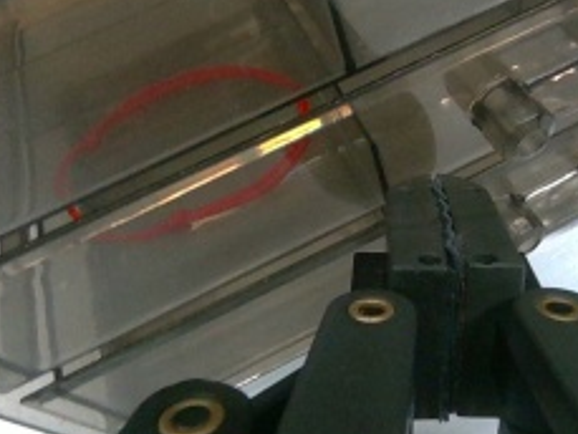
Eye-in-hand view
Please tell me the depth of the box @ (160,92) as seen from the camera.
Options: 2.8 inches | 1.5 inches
2.8 inches
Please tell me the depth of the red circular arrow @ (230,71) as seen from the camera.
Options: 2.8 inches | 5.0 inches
2.8 inches
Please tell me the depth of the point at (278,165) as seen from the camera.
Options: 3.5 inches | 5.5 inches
3.5 inches
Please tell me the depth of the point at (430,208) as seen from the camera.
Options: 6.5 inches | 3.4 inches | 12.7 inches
3.4 inches
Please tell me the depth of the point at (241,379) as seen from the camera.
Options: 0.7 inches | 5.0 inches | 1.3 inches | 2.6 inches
5.0 inches
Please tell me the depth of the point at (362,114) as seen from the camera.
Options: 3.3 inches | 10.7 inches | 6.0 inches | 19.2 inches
3.3 inches
